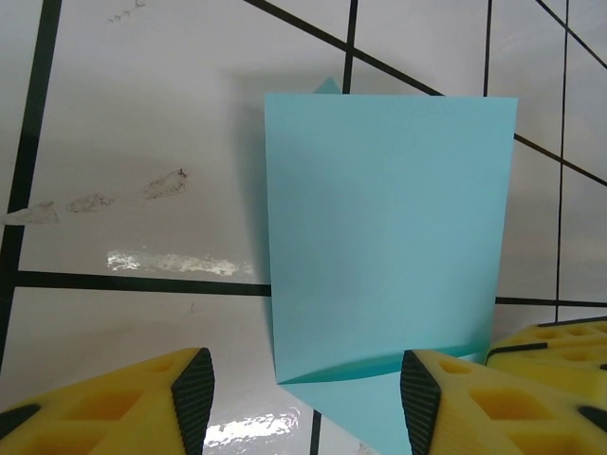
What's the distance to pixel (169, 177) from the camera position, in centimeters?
It's about 11.3 centimeters away.
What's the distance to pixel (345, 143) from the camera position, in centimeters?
It's about 12.4 centimeters away.
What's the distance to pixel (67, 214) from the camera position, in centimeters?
It's about 9.8 centimeters away.
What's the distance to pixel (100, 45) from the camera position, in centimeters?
It's about 10.3 centimeters away.
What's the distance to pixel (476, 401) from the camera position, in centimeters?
It's about 6.8 centimeters away.
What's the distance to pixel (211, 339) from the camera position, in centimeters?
It's about 11.9 centimeters away.
